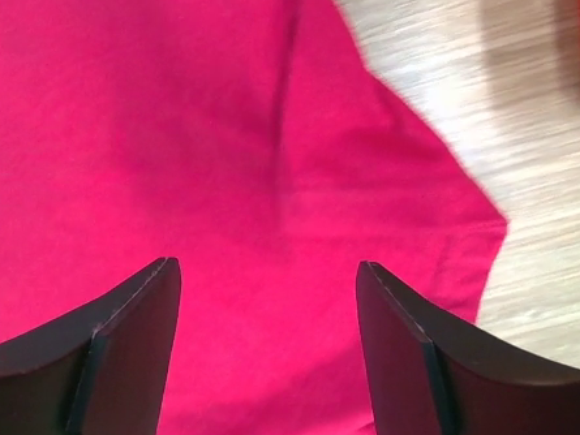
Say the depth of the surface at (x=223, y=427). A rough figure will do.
The camera is 25cm from the surface at (x=223, y=427).
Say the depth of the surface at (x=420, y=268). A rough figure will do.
The camera is 23cm from the surface at (x=420, y=268).
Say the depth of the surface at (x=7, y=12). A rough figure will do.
The camera is 19cm from the surface at (x=7, y=12).
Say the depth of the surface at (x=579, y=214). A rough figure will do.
The camera is 23cm from the surface at (x=579, y=214).
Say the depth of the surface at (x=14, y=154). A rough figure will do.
The camera is 21cm from the surface at (x=14, y=154).
